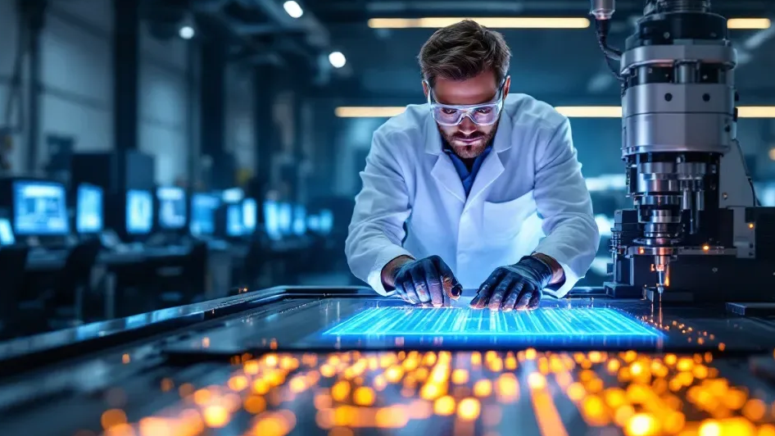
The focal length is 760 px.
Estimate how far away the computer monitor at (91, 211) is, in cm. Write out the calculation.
Edges: (89, 183), (88, 233)
Actual span: about 37.4 cm
Span in the image = sqrt((89 - 88)^2 + (233 - 183)^2) = 50 px
Depth = focal length * actual span / span in the image = 760 * 37.4 / 50 = 568.5 cm
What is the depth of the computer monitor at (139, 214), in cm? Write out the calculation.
Edges: (139, 188), (139, 234)
Actual span: about 39.5 cm
Span in the image = 234 - 188 = 46 px
Depth = focal length * actual span / span in the image = 760 * 39.5 / 46 = 652.6 cm
